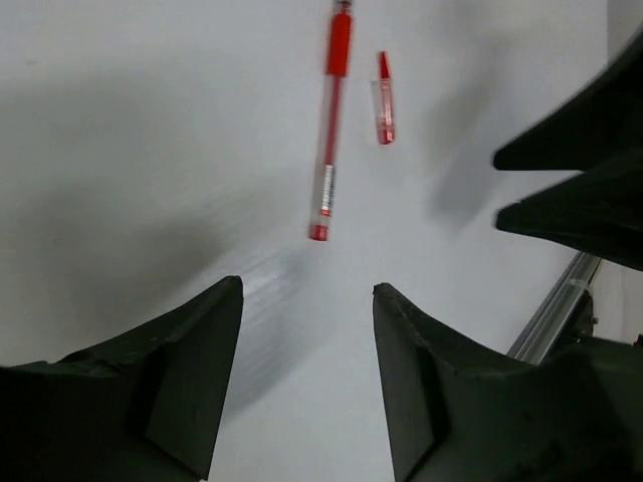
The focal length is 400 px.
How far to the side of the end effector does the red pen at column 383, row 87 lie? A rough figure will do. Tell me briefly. Probably 40 mm to the right.
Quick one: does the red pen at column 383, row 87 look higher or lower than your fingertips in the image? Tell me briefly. The red pen at column 383, row 87 is higher in the image.
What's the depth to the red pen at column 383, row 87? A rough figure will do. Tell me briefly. The depth is 224 mm.
